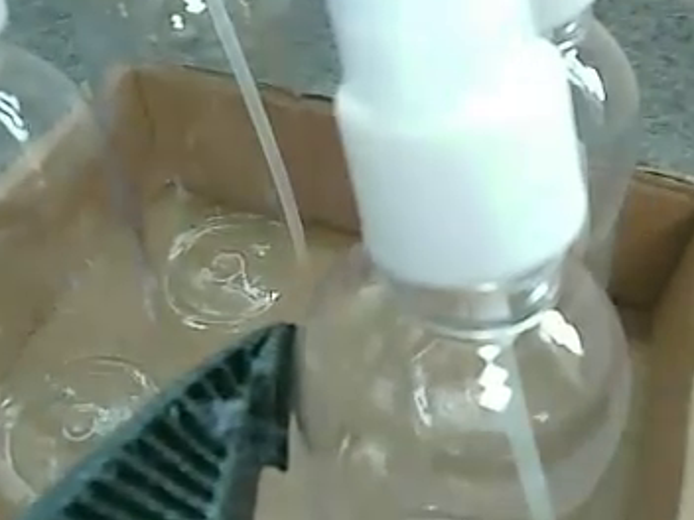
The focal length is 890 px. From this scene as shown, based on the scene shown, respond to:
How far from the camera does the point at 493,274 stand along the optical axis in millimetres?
89

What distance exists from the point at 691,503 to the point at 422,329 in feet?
0.234

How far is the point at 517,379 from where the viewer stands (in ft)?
0.330

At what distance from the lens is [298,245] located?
21.9 centimetres

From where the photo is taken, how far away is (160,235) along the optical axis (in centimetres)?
23.5

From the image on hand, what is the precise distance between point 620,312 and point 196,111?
114mm

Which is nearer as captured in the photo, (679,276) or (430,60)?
(430,60)

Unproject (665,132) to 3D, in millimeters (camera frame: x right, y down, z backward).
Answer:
(95, -38, -260)

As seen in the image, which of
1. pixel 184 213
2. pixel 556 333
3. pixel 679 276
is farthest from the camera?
pixel 184 213

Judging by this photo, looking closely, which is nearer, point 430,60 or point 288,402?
point 430,60

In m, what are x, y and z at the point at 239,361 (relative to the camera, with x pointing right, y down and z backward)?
(-0.013, 0.012, -0.107)

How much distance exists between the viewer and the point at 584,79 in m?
0.130

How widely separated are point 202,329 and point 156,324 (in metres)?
0.011

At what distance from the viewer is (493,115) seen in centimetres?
8.1

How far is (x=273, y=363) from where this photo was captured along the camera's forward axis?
0.353 ft

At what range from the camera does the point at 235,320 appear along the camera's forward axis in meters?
0.217

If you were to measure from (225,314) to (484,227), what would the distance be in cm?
14.0

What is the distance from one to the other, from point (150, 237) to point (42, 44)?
0.105m

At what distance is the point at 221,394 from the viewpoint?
0.343 feet

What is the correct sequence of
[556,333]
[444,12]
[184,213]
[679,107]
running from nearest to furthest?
[444,12], [556,333], [184,213], [679,107]

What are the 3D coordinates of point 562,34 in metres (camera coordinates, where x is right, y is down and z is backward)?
(0.030, -0.031, -0.120)

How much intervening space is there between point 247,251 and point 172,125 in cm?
3.8

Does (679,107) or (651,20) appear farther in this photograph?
(651,20)
